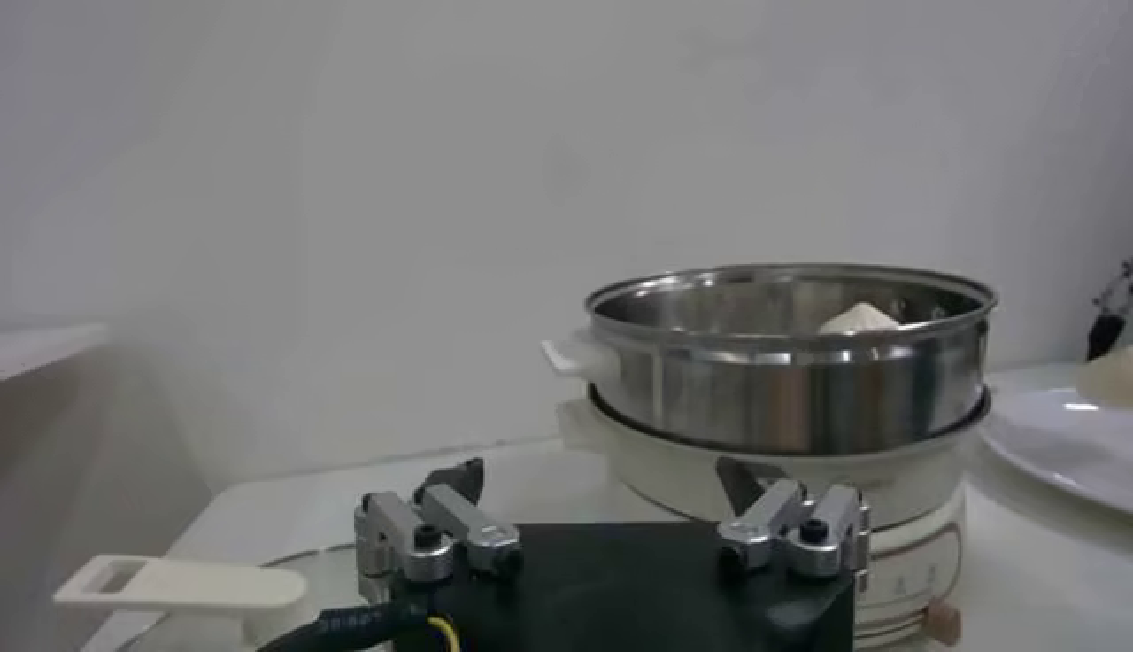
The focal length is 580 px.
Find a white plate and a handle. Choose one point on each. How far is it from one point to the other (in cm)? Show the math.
White plate: at (1055, 434), depth ~ 60.3 cm
Handle: at (579, 358), depth ~ 40.8 cm
Offset in the image plane ~ 51.0 cm
Depth offset = 60.3 - 40.8 = 19.5 cm
Straight-line distance = sqrt(offset in the image plane**2 + depth offset**2) = sqrt(51.0**2 + 19.5**2) = 54.6 cm
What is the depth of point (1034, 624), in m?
0.40
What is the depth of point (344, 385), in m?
0.70
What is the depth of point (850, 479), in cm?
34.4
